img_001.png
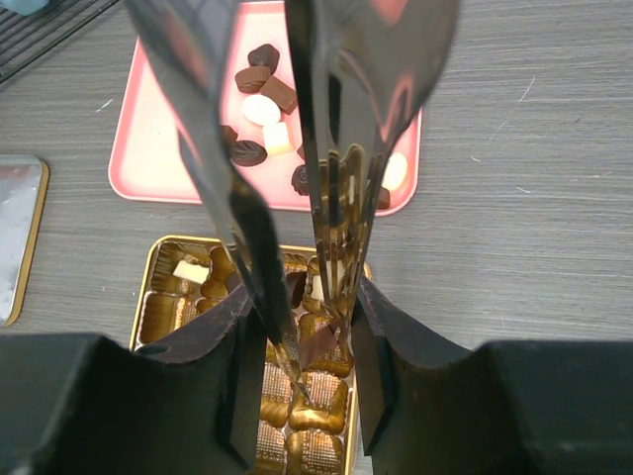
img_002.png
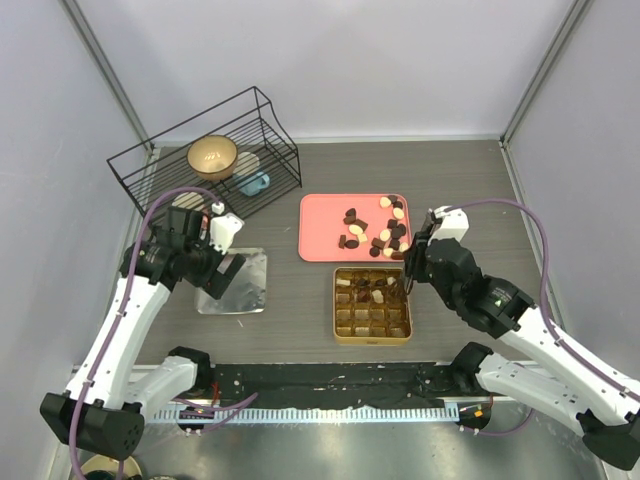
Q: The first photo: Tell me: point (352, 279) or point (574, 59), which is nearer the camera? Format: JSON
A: {"result": "point (352, 279)"}
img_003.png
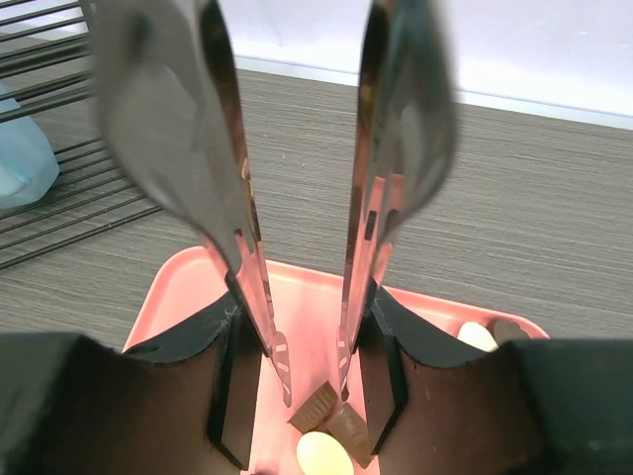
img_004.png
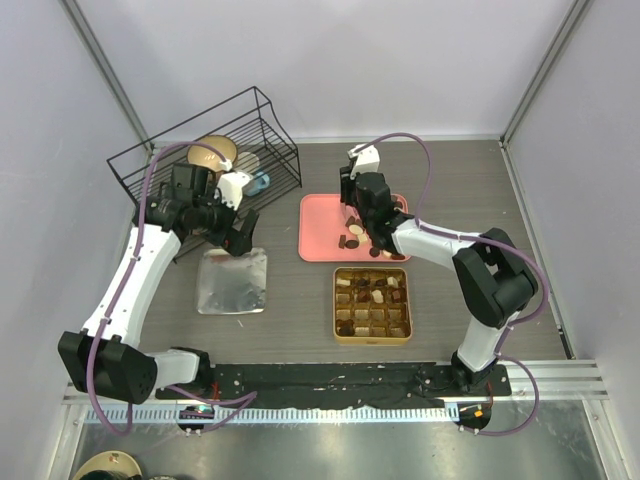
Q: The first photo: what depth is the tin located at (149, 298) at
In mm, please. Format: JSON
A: {"result_mm": 317}
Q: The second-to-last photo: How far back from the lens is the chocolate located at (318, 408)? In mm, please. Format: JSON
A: {"result_mm": 256}
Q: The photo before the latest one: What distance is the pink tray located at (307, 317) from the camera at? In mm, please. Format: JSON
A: {"result_mm": 296}
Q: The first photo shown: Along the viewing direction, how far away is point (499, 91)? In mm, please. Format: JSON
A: {"result_mm": 351}
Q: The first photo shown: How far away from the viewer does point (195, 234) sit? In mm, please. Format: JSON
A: {"result_mm": 375}
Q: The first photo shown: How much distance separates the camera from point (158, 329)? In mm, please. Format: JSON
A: {"result_mm": 333}
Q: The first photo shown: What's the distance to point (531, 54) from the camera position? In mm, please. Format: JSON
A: {"result_mm": 352}
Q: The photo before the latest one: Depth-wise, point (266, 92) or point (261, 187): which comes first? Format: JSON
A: {"result": "point (261, 187)"}
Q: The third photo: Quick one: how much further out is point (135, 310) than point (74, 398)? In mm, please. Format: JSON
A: {"result_mm": 264}
